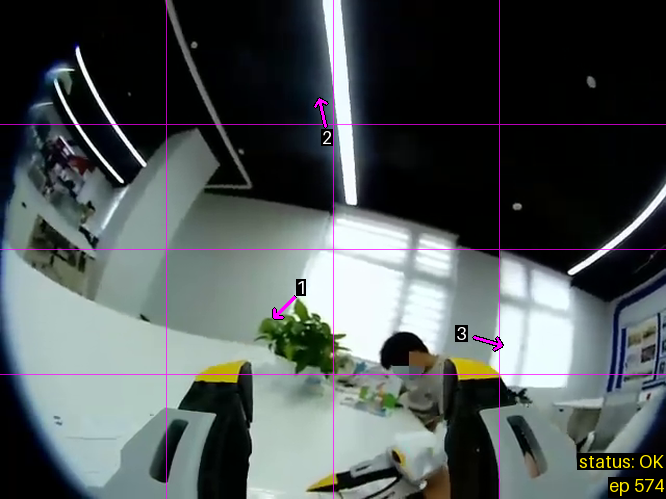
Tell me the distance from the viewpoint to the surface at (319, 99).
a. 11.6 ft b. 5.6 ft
b. 5.6 ft
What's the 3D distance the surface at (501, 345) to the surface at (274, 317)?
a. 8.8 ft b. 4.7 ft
a. 8.8 ft
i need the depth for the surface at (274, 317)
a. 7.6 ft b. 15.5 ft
a. 7.6 ft
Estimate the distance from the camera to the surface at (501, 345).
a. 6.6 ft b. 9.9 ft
a. 6.6 ft
